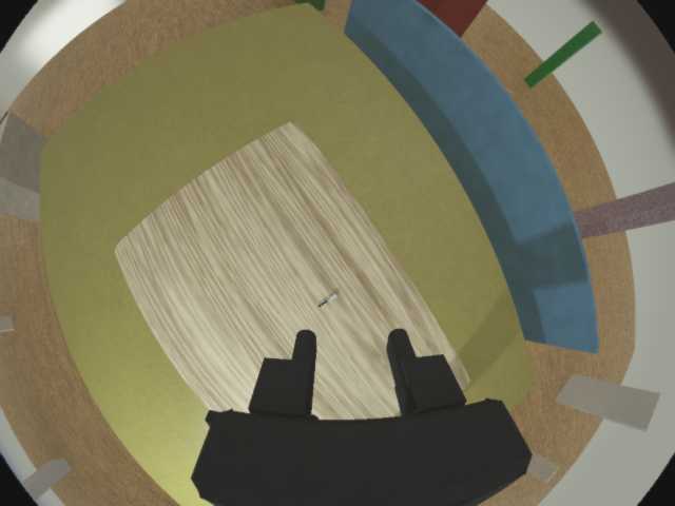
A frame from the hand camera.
### Estimate how far from the lens point x=459, y=209 is. Report lengths in centimetres.
43 cm

### how far away is point x=389, y=192 from point x=505, y=195
Report lengths in centimetres.
35 cm

### Point x=389, y=192 — depth? Report lengths in centimetres.
41 cm

### Which of these is closer to the viewer: point x=116, y=314 or point x=164, y=72?
point x=116, y=314

### If I'm looking through this camera, how far away is point x=437, y=156? Report lengths in centimetres.
44 cm

### Which sits further from the lens, point x=97, y=307 or point x=505, y=195?
point x=505, y=195

### Tell me how far it is between point x=164, y=72 and point x=437, y=156. Report lengths in centimetres.
67 cm

